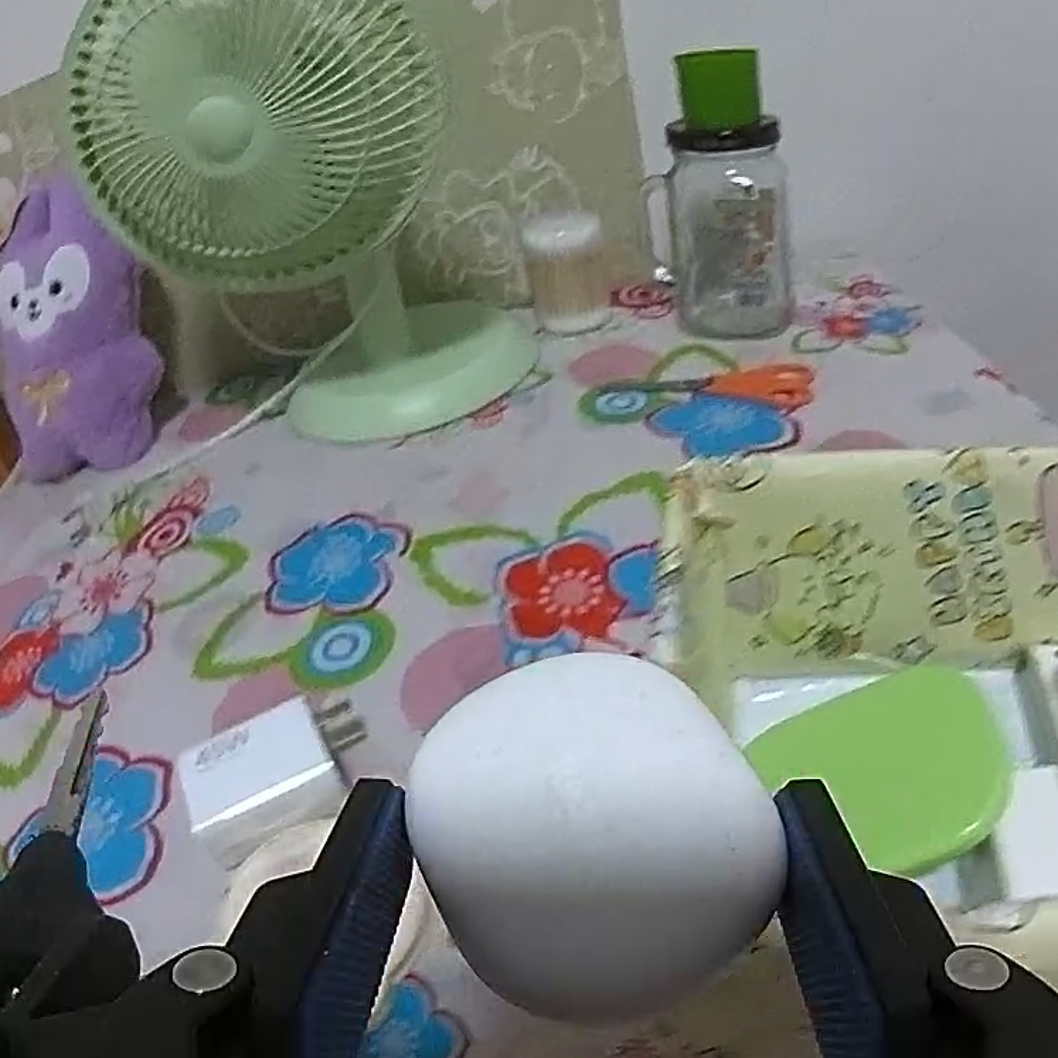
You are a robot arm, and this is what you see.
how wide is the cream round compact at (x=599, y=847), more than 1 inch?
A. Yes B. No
A. Yes
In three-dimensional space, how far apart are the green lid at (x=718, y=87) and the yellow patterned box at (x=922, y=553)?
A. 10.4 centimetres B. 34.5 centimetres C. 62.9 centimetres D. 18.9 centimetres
B. 34.5 centimetres
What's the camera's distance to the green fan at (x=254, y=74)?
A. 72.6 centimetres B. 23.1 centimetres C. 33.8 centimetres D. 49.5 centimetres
C. 33.8 centimetres
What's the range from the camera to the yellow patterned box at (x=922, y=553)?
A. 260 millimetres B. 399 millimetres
A. 260 millimetres
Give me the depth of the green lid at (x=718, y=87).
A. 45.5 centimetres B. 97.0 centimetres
A. 45.5 centimetres
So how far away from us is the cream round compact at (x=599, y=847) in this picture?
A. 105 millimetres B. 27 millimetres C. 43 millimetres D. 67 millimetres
A. 105 millimetres
